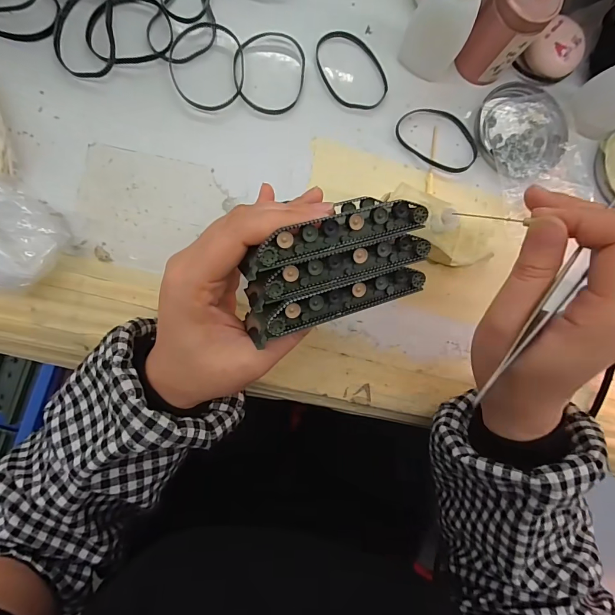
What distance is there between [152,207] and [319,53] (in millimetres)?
180

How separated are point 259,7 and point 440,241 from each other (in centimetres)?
23.3

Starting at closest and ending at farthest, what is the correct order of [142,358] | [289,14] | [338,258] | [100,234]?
[338,258]
[142,358]
[100,234]
[289,14]

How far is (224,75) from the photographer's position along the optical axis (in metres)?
0.287

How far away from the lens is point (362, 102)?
301 millimetres

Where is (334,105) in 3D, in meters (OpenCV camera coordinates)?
(0.022, -0.161, 0.299)

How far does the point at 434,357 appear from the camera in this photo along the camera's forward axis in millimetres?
288

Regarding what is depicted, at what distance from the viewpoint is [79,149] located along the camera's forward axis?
0.270 metres

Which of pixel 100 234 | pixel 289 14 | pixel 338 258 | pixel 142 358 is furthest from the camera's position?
pixel 289 14

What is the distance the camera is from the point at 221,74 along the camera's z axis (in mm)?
287

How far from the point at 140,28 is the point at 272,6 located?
0.103 metres

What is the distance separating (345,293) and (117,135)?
217 millimetres

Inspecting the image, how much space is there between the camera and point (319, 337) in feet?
0.920

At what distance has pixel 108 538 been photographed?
0.255 meters

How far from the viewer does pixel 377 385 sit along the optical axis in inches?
11.17

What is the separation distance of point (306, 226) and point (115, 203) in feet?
0.564

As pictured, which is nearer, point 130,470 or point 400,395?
point 130,470

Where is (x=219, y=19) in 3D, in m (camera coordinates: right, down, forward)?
(-0.068, -0.222, 0.289)

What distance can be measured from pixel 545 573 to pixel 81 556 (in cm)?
30.9

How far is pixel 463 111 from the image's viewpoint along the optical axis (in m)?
0.314

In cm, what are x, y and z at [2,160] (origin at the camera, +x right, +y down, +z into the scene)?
(-20.4, -9.8, 24.8)

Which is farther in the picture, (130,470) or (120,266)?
(120,266)

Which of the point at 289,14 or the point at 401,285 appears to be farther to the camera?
the point at 289,14
